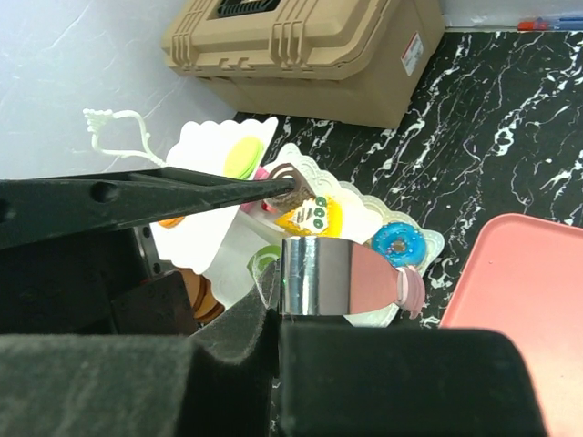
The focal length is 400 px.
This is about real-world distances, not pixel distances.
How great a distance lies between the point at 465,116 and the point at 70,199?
0.538 m

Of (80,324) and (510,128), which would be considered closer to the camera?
(80,324)

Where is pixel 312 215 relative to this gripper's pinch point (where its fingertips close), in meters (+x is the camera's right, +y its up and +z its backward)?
(0.024, 0.022, -0.261)

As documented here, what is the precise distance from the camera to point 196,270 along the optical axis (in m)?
0.310

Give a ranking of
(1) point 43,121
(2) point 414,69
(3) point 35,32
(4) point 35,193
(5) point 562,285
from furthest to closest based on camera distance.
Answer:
1. (1) point 43,121
2. (3) point 35,32
3. (2) point 414,69
4. (5) point 562,285
5. (4) point 35,193

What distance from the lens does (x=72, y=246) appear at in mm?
160

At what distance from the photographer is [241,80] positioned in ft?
2.239

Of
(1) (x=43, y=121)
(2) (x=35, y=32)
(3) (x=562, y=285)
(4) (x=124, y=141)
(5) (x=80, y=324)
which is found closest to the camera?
(5) (x=80, y=324)

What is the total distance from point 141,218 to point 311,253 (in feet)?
0.257

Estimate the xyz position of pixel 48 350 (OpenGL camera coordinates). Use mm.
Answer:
(-20, -11, -34)

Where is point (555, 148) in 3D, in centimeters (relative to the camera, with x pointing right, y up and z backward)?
(31.7, 8.4, -45.9)

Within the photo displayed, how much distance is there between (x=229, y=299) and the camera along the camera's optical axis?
452 mm

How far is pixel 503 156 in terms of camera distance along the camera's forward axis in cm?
49.2

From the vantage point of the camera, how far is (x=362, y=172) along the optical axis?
0.611 metres

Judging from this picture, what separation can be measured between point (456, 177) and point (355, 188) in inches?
5.56

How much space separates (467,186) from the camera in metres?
0.502

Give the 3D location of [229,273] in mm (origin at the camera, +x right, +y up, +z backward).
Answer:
(-74, -66, -476)

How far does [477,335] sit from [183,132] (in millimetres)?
432

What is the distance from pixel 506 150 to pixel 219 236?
0.388 meters

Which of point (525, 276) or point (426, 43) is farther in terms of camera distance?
point (426, 43)

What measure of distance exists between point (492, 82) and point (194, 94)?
58.8cm

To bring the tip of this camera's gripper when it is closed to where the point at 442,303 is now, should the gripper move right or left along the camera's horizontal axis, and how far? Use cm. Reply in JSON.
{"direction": "right", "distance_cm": 18.0}

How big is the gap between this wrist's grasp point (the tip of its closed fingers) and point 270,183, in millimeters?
43

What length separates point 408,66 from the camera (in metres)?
0.574

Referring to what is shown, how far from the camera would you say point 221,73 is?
2.133 ft

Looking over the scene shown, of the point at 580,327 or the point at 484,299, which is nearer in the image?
the point at 580,327

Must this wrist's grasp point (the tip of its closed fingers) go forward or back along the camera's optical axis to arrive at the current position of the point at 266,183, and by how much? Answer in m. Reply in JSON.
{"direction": "forward", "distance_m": 0.024}
